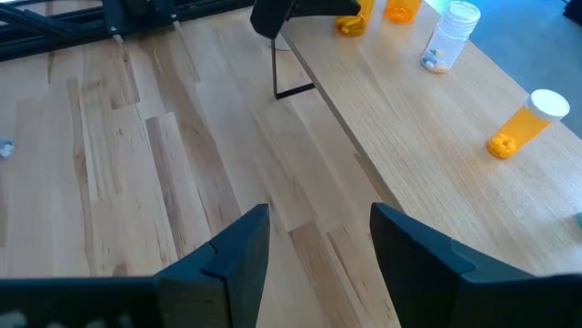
1. Which is the closer of the two, pixel (423,287) or pixel (322,148)? Reply in plain English.
Should be pixel (423,287).
2. Let me know the depth of pixel (356,203). Reply in plain English.
Somewhere near 39 centimeters.
3. How far off is pixel (516,146) from whoever took this picture? Reply in plain English.
Roughly 25 centimeters.
